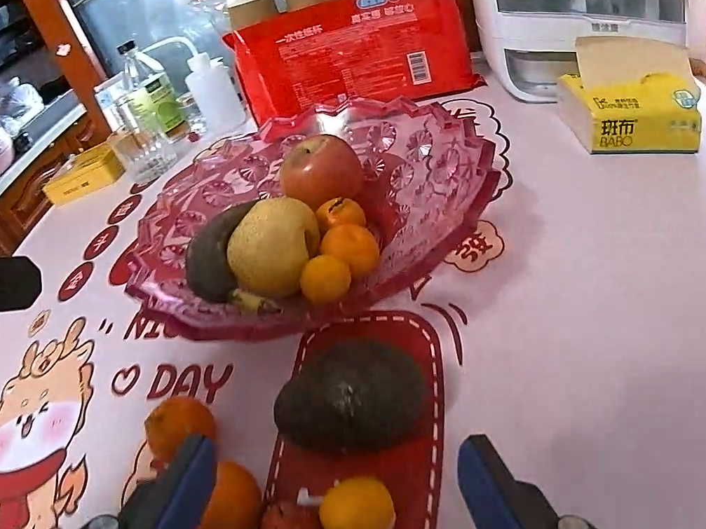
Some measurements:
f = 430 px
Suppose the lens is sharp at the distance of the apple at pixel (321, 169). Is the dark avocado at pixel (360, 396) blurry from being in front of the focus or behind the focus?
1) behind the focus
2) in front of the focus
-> 2)
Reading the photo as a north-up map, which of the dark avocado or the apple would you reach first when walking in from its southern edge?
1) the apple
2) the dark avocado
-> 2)
